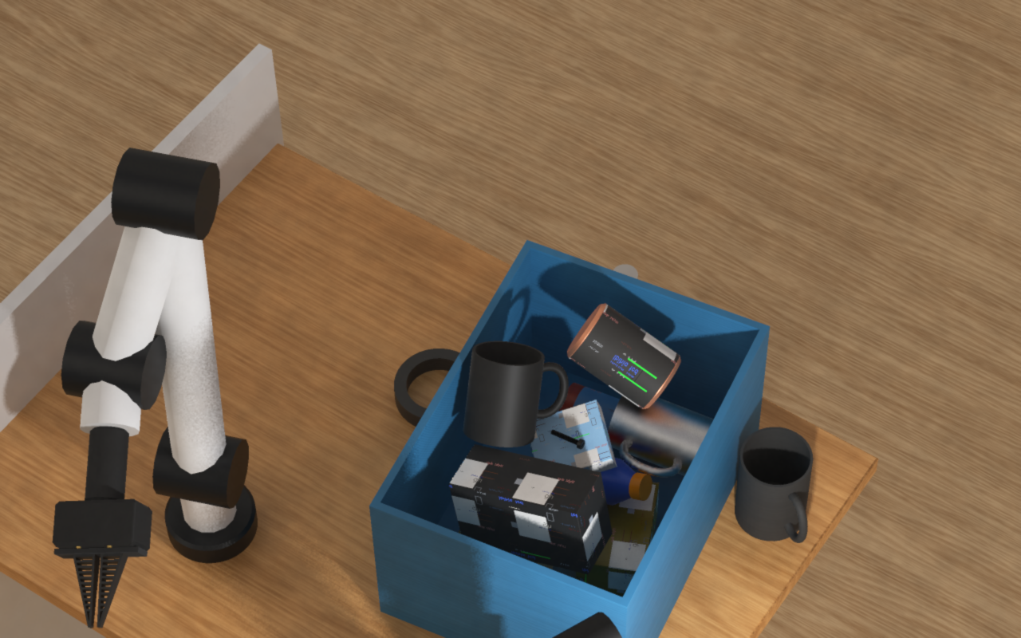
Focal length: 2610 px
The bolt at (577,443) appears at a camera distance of 2.90m.
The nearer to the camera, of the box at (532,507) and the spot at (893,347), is the box at (532,507).
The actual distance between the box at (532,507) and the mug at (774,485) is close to 0.29m.
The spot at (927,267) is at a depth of 4.40m.
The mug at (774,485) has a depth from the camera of 2.92m.
